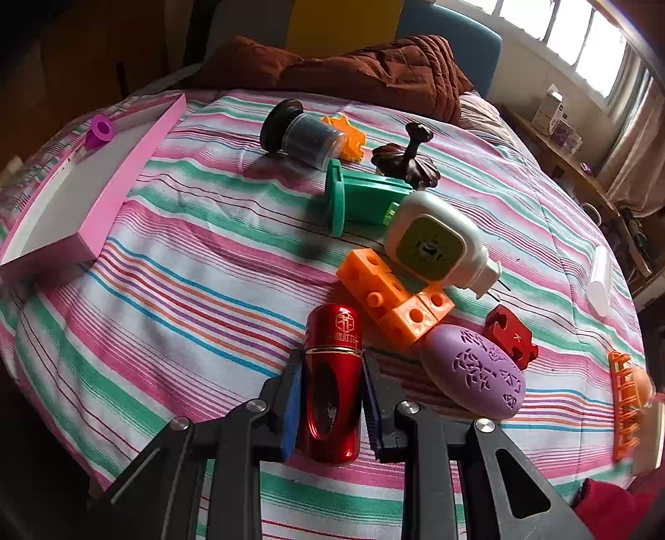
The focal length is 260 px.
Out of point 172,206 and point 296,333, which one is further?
point 172,206

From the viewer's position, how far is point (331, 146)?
0.19m

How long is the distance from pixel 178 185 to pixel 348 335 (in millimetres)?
191

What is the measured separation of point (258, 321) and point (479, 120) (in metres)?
0.57

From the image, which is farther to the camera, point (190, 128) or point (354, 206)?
point (190, 128)

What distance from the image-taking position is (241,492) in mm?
44

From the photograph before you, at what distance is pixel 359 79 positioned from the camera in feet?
0.98

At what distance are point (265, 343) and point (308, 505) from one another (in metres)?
0.09

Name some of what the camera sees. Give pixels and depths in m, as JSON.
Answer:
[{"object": "striped bedspread", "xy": [187, 291], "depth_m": 0.133}, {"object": "red canister", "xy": [333, 384], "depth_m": 0.097}]

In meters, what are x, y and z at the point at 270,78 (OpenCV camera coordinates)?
(-0.096, -0.343, 0.299)

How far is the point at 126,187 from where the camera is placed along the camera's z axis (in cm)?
16.0

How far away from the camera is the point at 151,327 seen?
4.56 inches

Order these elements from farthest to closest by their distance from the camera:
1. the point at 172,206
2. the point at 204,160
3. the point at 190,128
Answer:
the point at 190,128 > the point at 204,160 > the point at 172,206

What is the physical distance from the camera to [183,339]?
117mm

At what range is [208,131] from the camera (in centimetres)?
22.9

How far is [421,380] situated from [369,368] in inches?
1.80

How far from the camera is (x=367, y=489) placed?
0.306ft

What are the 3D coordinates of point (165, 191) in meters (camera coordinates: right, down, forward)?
(-0.141, -0.085, 0.173)
